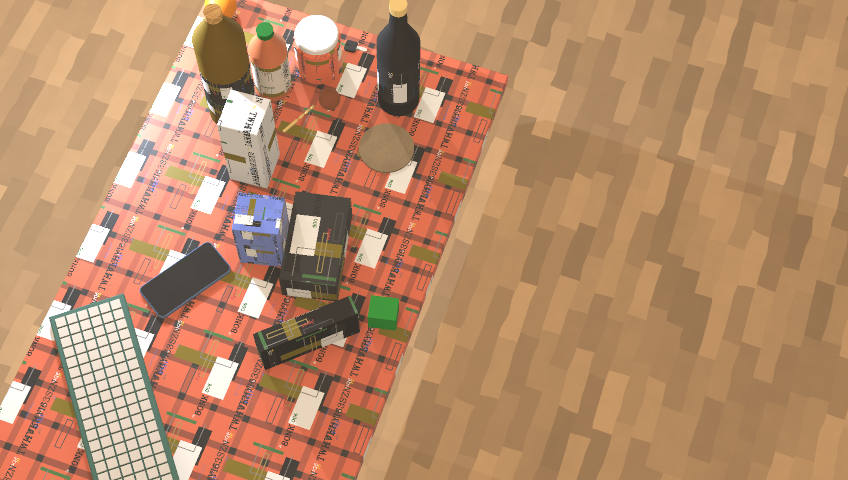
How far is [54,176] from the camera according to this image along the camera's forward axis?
331.0cm

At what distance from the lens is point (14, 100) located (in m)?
3.40

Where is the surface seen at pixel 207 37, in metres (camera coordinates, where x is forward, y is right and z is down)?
(2.258, -0.356, -0.333)

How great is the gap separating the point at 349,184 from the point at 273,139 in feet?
0.53

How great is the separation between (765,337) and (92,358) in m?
1.60

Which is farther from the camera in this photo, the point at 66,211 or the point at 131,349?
the point at 66,211

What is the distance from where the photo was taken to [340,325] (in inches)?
89.12

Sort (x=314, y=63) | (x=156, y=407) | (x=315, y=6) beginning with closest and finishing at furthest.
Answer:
(x=156, y=407)
(x=314, y=63)
(x=315, y=6)

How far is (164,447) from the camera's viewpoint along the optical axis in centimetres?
222.5

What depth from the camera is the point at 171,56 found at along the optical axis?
11.346 ft

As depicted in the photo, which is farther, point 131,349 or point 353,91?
point 353,91

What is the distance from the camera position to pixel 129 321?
7.598 ft

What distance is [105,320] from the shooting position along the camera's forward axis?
2.31 metres

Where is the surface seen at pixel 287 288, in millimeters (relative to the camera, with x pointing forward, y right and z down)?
(2326, -231, 82)

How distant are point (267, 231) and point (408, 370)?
0.94m

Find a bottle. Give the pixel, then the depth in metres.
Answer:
(398,63), 2.346 metres

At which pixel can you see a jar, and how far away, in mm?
[318,49], 2434 mm

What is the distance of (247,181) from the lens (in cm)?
243.7

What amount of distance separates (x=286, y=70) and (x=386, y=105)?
0.19 m
